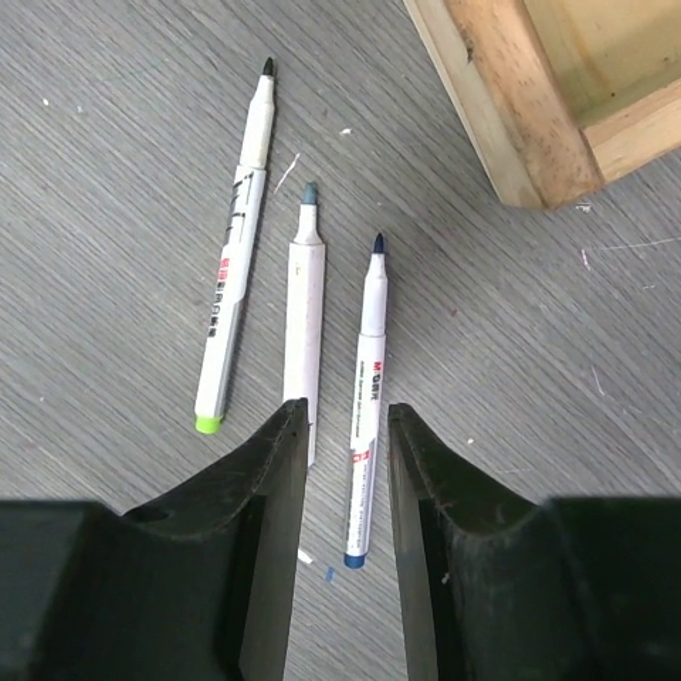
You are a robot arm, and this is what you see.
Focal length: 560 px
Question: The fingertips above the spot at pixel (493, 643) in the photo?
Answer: yep

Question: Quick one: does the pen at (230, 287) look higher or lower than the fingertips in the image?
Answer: higher

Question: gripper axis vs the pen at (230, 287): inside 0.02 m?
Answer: nope

